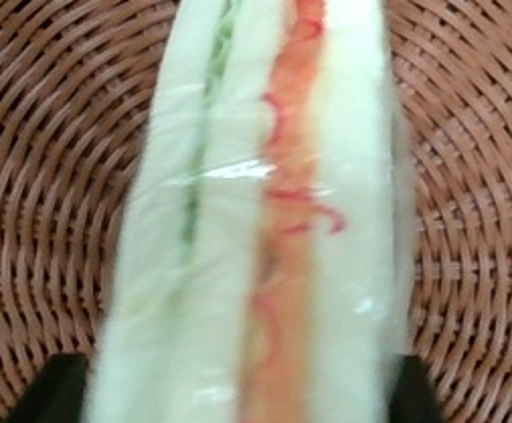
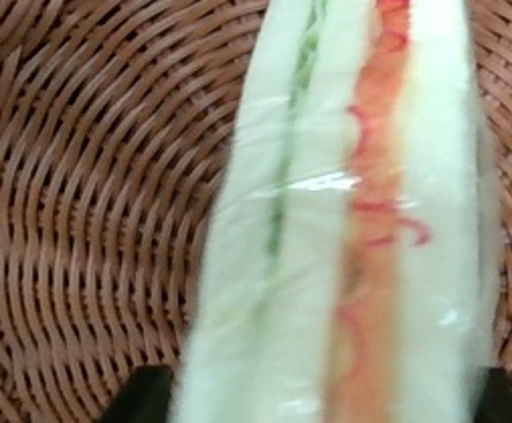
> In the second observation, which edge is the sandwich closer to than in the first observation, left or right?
Right.
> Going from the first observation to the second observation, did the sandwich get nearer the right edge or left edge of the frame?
Right edge.
